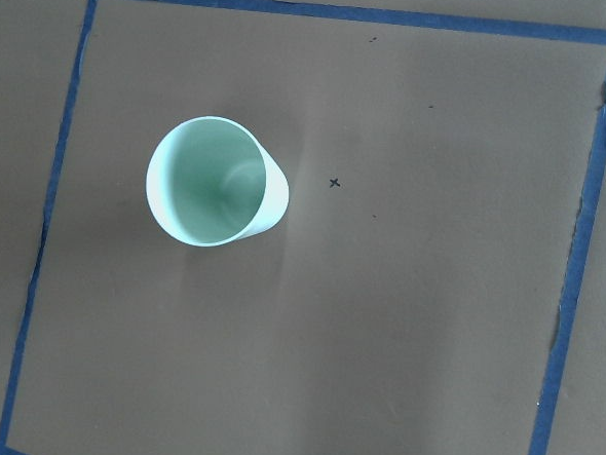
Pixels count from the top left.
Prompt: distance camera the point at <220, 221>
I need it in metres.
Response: about 0.346 m

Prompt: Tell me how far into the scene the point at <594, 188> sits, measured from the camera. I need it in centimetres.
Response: about 30.0 cm

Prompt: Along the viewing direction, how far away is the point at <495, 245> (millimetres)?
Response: about 313 mm

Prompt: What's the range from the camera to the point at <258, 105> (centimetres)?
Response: about 35.7 cm

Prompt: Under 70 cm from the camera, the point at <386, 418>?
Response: yes

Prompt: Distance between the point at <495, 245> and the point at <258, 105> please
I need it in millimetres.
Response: about 197 mm

